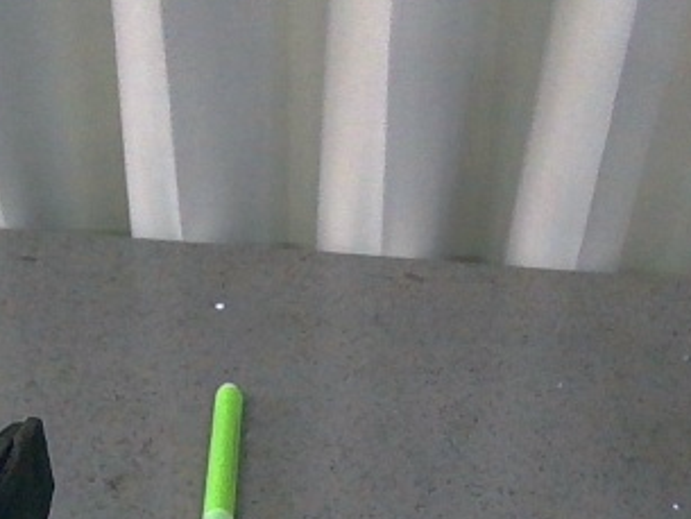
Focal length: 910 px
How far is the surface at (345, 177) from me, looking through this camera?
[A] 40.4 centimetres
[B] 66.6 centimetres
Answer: B
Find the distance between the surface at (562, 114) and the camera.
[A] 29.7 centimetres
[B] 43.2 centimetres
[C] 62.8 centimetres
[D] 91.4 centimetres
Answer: C
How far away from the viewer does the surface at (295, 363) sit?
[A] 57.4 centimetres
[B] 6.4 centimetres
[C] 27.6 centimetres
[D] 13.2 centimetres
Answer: A
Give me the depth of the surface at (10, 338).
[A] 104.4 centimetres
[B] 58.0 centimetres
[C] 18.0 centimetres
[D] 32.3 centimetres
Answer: B
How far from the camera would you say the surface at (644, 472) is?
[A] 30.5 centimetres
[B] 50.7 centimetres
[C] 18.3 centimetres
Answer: B
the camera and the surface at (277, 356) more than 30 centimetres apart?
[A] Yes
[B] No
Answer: A
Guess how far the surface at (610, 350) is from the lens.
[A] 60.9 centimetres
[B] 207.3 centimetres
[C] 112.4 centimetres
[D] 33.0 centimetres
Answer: A
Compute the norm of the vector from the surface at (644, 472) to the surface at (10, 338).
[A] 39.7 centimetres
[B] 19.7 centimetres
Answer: A
